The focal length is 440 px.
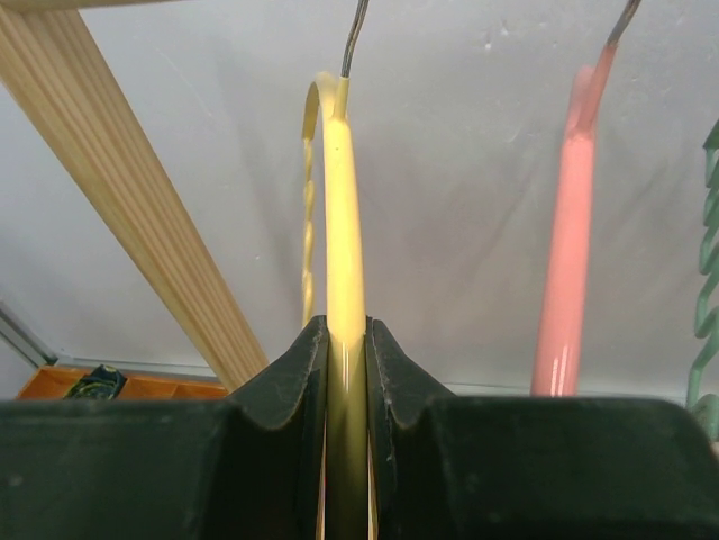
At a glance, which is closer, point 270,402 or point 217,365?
point 270,402

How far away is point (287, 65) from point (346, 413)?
345 mm

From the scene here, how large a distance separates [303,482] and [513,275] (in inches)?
18.28

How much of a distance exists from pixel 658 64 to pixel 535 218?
15.9 centimetres

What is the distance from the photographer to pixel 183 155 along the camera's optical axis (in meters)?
0.46

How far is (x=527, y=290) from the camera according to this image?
50.8 centimetres

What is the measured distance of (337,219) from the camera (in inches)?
5.78

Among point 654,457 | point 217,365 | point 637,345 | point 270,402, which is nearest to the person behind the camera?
point 654,457

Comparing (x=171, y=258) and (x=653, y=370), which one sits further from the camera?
(x=653, y=370)

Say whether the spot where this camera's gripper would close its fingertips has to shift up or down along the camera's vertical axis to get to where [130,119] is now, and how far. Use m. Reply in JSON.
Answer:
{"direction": "up", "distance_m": 0.104}

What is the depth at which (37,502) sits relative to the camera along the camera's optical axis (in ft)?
0.10

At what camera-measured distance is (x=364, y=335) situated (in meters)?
0.13

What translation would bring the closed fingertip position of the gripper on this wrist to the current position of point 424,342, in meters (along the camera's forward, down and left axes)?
(0.458, 0.075, -0.099)

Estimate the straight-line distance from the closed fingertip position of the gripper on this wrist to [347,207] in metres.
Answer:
0.04

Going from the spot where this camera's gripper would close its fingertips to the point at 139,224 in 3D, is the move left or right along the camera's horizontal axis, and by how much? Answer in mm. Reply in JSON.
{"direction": "left", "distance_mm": 124}

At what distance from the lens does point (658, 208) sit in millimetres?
409

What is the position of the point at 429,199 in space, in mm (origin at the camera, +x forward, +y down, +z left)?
(445, -76, -77)

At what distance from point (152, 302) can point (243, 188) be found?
27.1cm

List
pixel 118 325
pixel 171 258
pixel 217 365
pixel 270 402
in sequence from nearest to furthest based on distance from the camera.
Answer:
pixel 270 402
pixel 171 258
pixel 217 365
pixel 118 325

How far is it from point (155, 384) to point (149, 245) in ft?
1.52

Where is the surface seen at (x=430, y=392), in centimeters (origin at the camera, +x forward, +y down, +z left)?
(8.5, 2.2, -1.5)

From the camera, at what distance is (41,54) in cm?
19.4

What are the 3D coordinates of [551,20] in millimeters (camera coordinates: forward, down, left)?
(322, -187, -146)

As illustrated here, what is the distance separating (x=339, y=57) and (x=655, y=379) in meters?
0.56

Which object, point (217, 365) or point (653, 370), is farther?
point (653, 370)

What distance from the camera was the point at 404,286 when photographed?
21.16 inches

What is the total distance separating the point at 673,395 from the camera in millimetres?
595
